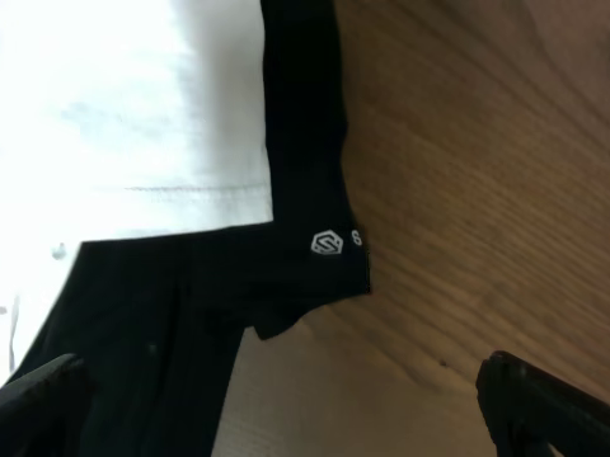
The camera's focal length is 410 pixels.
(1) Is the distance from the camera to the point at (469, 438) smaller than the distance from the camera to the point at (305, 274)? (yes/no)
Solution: No
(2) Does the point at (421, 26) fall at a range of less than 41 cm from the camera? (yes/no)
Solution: Yes
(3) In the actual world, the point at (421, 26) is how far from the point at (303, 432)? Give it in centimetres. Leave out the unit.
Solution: 26.6
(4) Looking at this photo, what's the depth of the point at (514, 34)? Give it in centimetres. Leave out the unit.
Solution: 26.2
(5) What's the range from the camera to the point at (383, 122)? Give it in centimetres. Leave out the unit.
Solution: 25.5
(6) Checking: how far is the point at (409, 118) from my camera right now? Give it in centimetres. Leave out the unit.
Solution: 25.7
